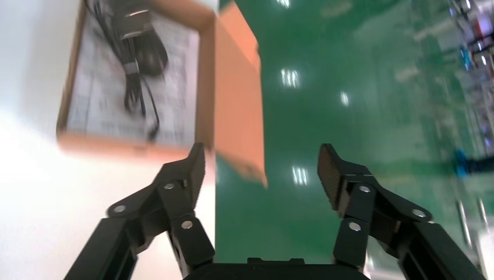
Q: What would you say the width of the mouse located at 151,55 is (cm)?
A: 4.5 cm
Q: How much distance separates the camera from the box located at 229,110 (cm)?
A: 40.9 cm
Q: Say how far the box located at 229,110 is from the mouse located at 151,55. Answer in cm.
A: 14.0 cm
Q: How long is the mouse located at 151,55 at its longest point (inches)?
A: 2.5 in
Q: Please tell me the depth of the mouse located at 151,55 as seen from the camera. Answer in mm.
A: 369 mm
